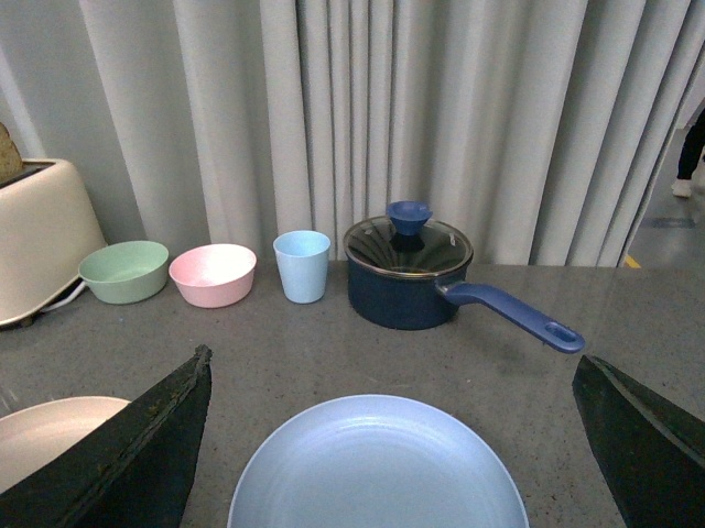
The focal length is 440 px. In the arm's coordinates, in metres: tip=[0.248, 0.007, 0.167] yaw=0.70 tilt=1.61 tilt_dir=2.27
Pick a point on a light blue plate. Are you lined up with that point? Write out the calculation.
Light blue plate: pixel (381, 469)
Where the gripper would land if it went straight down: below the image
Offset right in the image ~ 0.009 m
Offset up in the image ~ 0.173 m
Image right, in the arm's axes = (cos(yaw), sin(yaw)) = (cos(0.70), sin(0.70)) = (0.765, 0.644)
Image up, in the arm's axes = (-sin(yaw), cos(yaw)) = (-0.644, 0.765)
Move = offset right * image right + offset up * image up = 0.009 * (0.765, 0.644) + 0.173 * (-0.644, 0.765) = (-0.105, 0.138) m
Target = tip + move = (0.248, 0.007) + (-0.105, 0.138) = (0.143, 0.145) m
Length of the move = sqrt((-0.105)**2 + 0.138**2) = 0.173 m
Lined up (within 0.02 m)? 0.173 >= 0.02, so no
